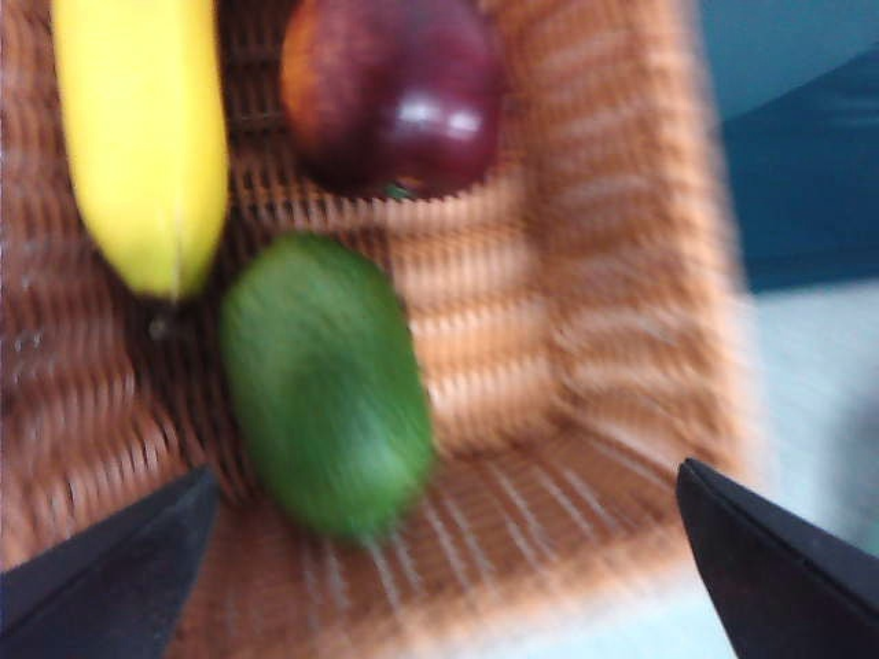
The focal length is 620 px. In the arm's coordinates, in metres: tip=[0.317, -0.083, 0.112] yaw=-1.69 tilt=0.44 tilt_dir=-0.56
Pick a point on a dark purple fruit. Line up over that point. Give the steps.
Dark purple fruit: pixel (398, 89)
Spot straight below the gripper: (422, 448)
Offset right in the image ≈ -0.008 m
Offset up in the image ≈ 0.089 m
Image right, in the arm's axes = (cos(yaw), sin(yaw)) = (cos(-1.69), sin(-1.69)) = (-0.119, -0.993)
Image up, in the arm's axes = (-sin(yaw), cos(yaw)) = (0.993, -0.119)
Move = offset right · image right + offset up · image up = -0.008 · (-0.119, -0.993) + 0.089 · (0.993, -0.119) = (0.089, -0.003) m
New position = tip + move = (0.317, -0.083) + (0.089, -0.003) = (0.406, -0.086) m
Length of the move = √(0.089² + (-0.003)²) = 0.089 m
Lined up before moving (within 0.02 m)? 0.089 ≥ 0.02, so no
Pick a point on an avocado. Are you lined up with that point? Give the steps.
Avocado: pixel (324, 385)
Spot straight below the gripper: (422, 448)
Offset right in the image ≈ -0.025 m
Offset up in the image ≈ 0.017 m
Image right, in the arm's axes = (cos(yaw), sin(yaw)) = (cos(-1.69), sin(-1.69)) = (-0.119, -0.993)
Image up, in the arm's axes = (-sin(yaw), cos(yaw)) = (0.993, -0.119)
Move = offset right · image right + offset up · image up = -0.025 · (-0.119, -0.993) + 0.017 · (0.993, -0.119) = (0.020, 0.023) m
New position = tip + move = (0.317, -0.083) + (0.020, 0.023) = (0.337, -0.060) m
Length of the move = √(0.020² + 0.023²) = 0.030 m
Lined up (within 0.02 m)? 0.030 ≥ 0.02, so no
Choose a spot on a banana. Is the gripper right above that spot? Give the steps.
Banana: pixel (139, 139)
Spot straight below the gripper: (422, 448)
Offset right in the image ≈ -0.070 m
Offset up in the image ≈ 0.078 m
Image right, in the arm's axes = (cos(yaw), sin(yaw)) = (cos(-1.69), sin(-1.69)) = (-0.119, -0.993)
Image up, in the arm's axes = (-sin(yaw), cos(yaw)) = (0.993, -0.119)
Move = offset right · image right + offset up · image up = -0.070 · (-0.119, -0.993) + 0.078 · (0.993, -0.119) = (0.086, 0.060) m
New position = tip + move = (0.317, -0.083) + (0.086, 0.060) = (0.403, -0.023) m
Length of the move = √(0.086² + 0.060²) = 0.105 m
Lined up (within 0.02 m)? 0.105 ≥ 0.02, so no
